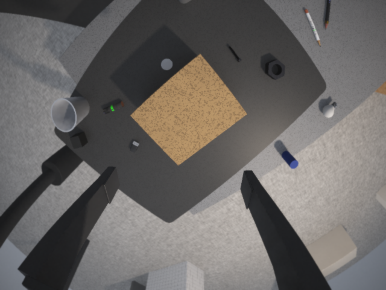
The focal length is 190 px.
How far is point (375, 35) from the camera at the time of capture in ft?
0.973

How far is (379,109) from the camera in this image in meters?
1.113

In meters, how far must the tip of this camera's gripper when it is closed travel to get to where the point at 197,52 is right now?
0.308

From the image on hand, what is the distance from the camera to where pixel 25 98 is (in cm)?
111.4

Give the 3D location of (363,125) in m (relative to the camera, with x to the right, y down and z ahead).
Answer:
(1.505, -0.173, 1.182)

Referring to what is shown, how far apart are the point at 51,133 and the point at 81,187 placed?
1.757 feet

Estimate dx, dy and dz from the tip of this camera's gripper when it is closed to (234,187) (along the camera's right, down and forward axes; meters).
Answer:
(0.122, 0.087, 0.352)

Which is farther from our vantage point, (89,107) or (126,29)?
(89,107)

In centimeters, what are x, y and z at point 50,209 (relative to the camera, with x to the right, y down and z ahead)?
(-159.0, 71.6, 160.0)

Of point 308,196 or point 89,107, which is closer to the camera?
point 89,107

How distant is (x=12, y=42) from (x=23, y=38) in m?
0.168

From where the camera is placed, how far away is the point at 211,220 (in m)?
1.558

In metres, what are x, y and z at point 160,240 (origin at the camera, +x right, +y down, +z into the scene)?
(-0.325, 0.938, 1.685)

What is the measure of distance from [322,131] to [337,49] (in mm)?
223

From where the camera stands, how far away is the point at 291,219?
1.583 m

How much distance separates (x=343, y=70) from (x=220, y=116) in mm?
379

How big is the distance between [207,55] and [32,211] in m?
2.614

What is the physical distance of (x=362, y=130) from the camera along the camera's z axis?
120.2cm

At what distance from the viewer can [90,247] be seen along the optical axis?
72.16 inches

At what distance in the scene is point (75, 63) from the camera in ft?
1.179

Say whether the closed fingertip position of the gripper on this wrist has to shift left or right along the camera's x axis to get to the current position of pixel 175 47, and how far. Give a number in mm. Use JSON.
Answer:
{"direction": "left", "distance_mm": 25}

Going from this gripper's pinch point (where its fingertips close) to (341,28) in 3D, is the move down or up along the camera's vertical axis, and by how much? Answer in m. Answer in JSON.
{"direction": "up", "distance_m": 0.320}

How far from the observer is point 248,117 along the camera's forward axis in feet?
1.353

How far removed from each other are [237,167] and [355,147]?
1581mm

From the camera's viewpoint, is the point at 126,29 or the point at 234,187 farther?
the point at 234,187
